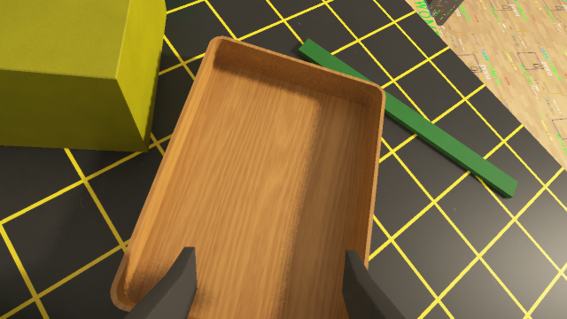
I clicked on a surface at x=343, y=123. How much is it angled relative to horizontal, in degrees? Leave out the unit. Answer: 0
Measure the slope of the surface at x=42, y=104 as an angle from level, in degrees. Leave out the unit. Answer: 90
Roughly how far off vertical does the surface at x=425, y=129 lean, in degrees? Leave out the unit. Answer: 89
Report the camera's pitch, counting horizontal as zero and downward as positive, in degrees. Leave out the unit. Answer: 65
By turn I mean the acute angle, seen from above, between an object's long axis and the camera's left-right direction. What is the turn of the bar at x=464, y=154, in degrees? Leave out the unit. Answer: 34
